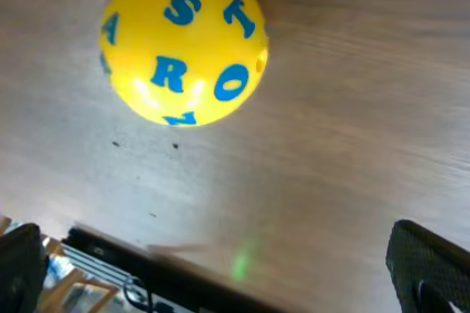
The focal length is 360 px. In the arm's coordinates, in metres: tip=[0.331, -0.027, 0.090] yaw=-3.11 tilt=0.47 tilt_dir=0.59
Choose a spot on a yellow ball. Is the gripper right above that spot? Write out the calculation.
Yellow ball: pixel (183, 33)
Where the gripper would land: (305, 58)
Offset right in the picture ≈ -0.031 m
Offset up in the picture ≈ 0.033 m
Picture right, in the arm's axes = (cos(yaw), sin(yaw)) = (cos(-3.11), sin(-3.11)) = (-1.000, -0.032)
Picture up, in the arm's axes = (-sin(yaw), cos(yaw)) = (0.032, -1.000)
Move = offset right × picture right + offset up × picture up = -0.031 × (-1.000, -0.032) + 0.033 × (0.032, -1.000) = (0.032, -0.032) m
Goal = tip + move = (0.331, -0.027) + (0.032, -0.032) = (0.363, -0.059) m
Distance to move = √(0.032² + (-0.032)²) = 0.045 m
Lined up (within 0.02 m)? 0.045 ≥ 0.02, so no
